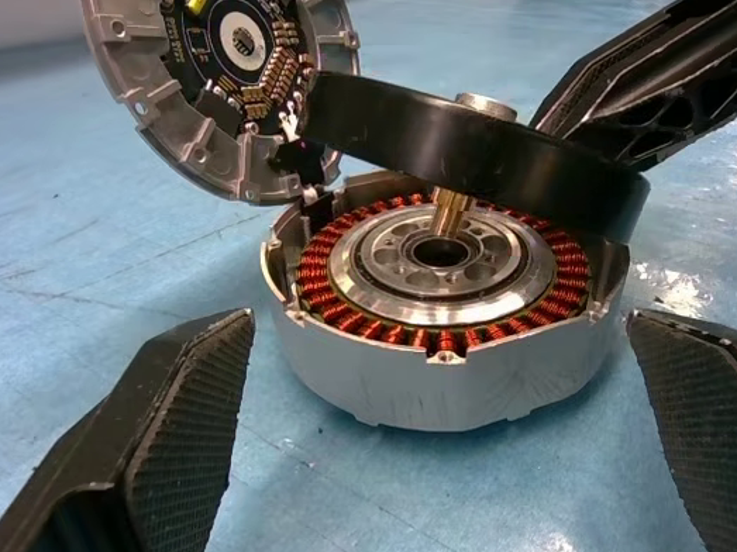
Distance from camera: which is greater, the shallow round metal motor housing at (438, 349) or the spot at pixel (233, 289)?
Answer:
The spot at pixel (233, 289)
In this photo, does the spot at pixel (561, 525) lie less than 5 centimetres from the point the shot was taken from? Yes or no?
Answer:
No
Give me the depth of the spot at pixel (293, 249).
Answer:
16.1 centimetres
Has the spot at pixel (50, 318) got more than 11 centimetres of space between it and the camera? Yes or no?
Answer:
Yes
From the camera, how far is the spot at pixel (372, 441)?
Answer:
13.2 centimetres
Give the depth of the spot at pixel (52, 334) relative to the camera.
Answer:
17.3 centimetres
